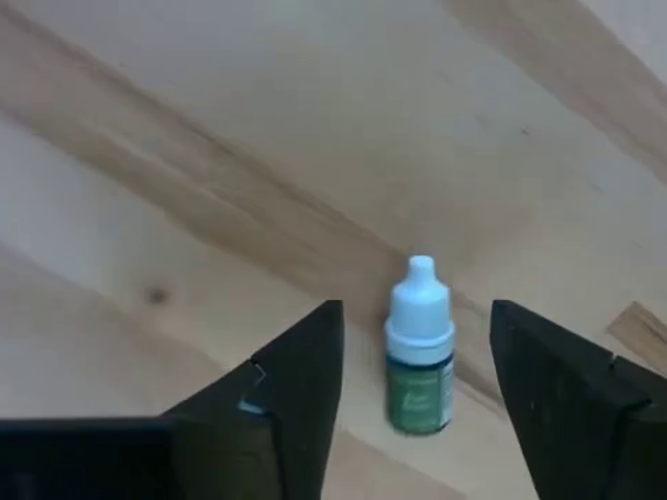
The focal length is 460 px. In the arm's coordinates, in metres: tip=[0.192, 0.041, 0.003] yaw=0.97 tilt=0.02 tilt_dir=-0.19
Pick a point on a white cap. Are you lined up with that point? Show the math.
White cap: at (418, 353)
Going straight down, the gripper lands at: (423, 303)
Offset right in the picture ≈ -0.001 m
Offset up in the picture ≈ -0.014 m
Picture right, in the arm's axes = (cos(yaw), sin(yaw)) = (cos(0.97), sin(0.97)) = (0.565, 0.825)
Picture up, in the arm's axes = (-sin(yaw), cos(yaw)) = (-0.825, 0.565)
Move = offset right × picture right + offset up × picture up = -0.001 × (0.565, 0.825) + (-0.014) × (-0.825, 0.565) = (0.011, -0.009) m
Target = tip + move = (0.192, 0.041) + (0.011, -0.009) = (0.203, 0.032) m
Length of the move = √(0.011² + (-0.009)²) = 0.014 m
Lined up (within 0.02 m)? 0.014 < 0.02, so yes
